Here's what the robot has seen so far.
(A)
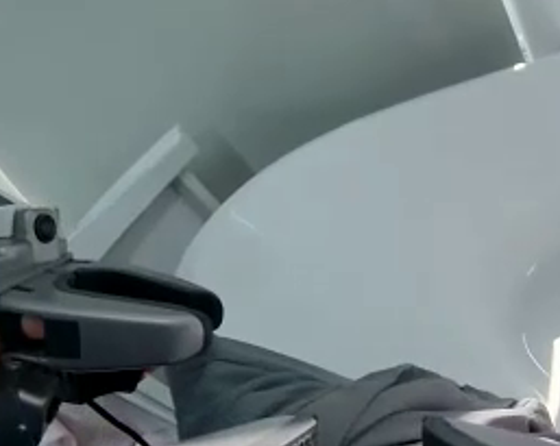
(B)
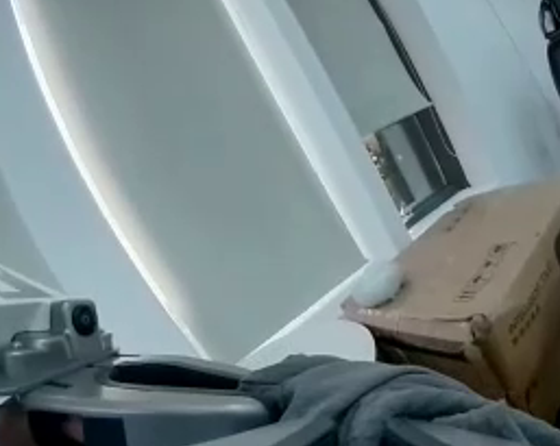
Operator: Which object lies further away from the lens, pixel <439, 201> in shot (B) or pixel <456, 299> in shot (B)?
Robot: Pixel <439, 201> in shot (B), I'd say.
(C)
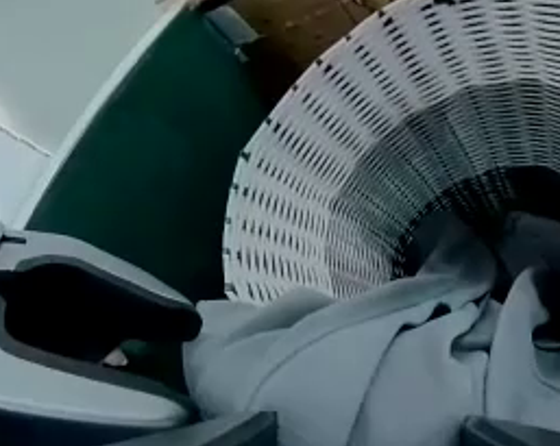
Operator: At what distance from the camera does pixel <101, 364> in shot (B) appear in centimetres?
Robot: Its depth is about 16.2 cm.
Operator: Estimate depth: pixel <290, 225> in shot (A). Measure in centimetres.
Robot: Roughly 50.3 cm from the viewpoint.
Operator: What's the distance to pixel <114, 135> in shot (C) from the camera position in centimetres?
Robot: It's 38.7 cm away.
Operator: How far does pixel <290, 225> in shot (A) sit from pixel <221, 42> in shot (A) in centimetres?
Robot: It's about 54.0 cm.
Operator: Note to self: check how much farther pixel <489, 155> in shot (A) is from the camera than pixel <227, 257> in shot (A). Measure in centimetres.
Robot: Roughly 16.2 cm farther from the camera.
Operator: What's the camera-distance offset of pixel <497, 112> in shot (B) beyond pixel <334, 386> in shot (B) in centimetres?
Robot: Something like 140.9 cm.
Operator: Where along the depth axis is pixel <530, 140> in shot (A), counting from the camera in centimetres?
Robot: Its depth is about 53.6 cm.
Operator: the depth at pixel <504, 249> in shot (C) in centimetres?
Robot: Depth: 40.2 cm.
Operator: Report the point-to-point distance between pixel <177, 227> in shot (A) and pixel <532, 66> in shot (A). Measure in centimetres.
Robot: Looks like 75.3 cm.
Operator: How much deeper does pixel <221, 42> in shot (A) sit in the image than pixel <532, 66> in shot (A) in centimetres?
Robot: 28.4 cm, approximately.
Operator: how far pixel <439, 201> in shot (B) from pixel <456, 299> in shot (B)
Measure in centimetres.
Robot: My estimate is 120.1 cm.
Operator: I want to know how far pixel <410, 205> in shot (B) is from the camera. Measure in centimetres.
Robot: Estimated at 169.2 cm.
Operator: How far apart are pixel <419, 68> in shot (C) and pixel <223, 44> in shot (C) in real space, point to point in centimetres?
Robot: approx 37.3 cm
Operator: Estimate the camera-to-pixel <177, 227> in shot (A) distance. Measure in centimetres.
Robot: 64.7 cm or so.
